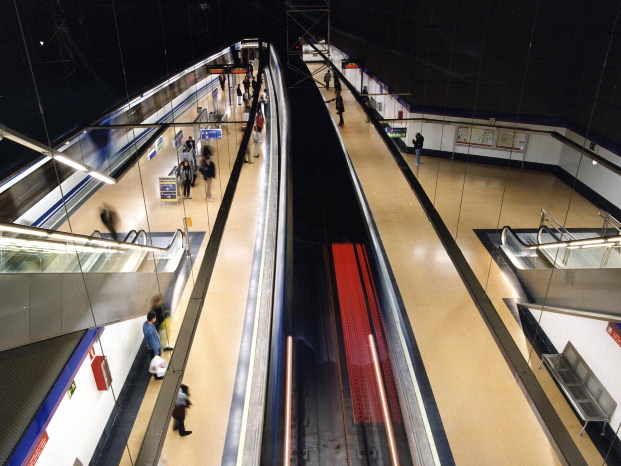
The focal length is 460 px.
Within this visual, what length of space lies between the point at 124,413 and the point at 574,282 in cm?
625

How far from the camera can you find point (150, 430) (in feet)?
8.82

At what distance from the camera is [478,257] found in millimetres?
9727

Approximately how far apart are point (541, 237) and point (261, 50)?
652 inches

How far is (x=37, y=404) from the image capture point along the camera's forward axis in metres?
4.12

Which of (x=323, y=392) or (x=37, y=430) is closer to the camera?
(x=37, y=430)

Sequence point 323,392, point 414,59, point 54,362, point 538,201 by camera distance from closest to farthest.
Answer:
point 54,362, point 323,392, point 538,201, point 414,59

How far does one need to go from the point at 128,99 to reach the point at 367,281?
5.10 metres

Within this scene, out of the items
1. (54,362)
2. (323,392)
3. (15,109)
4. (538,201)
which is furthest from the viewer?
(538,201)

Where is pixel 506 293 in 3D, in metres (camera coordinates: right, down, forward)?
(3.69, 1.14, 8.69)

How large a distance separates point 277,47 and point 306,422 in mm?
27941

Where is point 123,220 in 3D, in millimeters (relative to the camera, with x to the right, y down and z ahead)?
(-2318, -154, 5730)

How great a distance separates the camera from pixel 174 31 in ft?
32.3

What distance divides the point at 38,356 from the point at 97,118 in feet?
8.86

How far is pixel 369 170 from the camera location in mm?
15141

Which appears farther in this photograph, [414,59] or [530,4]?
[414,59]

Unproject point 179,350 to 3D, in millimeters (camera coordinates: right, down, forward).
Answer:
(-988, 881, 3467)

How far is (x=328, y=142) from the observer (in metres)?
17.2

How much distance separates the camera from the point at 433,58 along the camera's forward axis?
1473cm

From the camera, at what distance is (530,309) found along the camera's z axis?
7984 mm

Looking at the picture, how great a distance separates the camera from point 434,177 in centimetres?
1436

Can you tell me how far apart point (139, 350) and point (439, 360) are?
459cm

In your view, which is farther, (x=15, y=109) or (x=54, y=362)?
(x=54, y=362)
